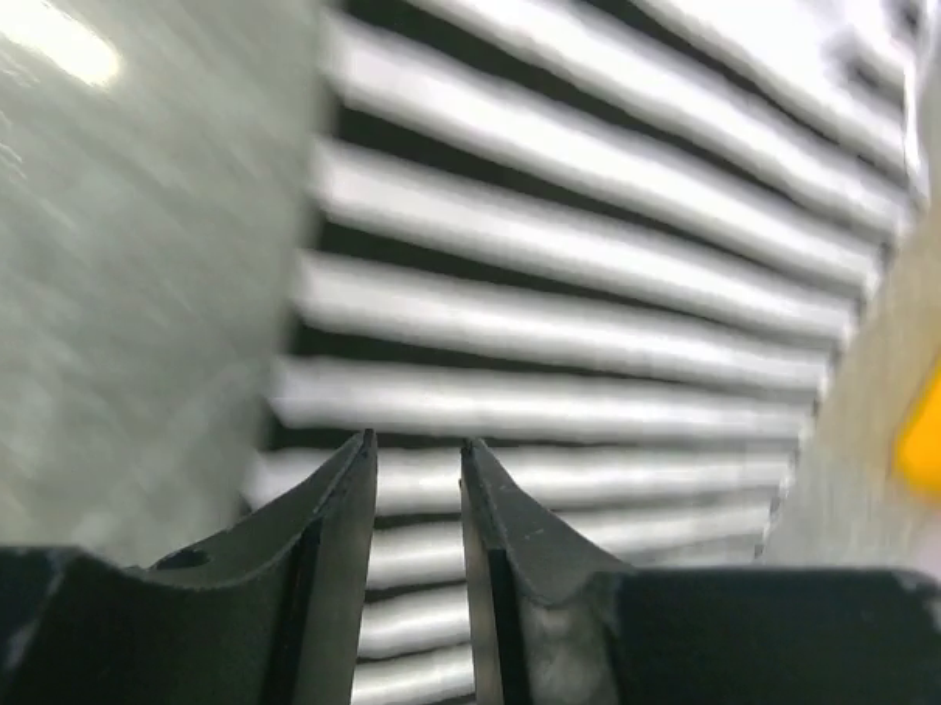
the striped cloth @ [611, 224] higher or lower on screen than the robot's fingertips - higher
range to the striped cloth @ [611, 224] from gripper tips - 7 in
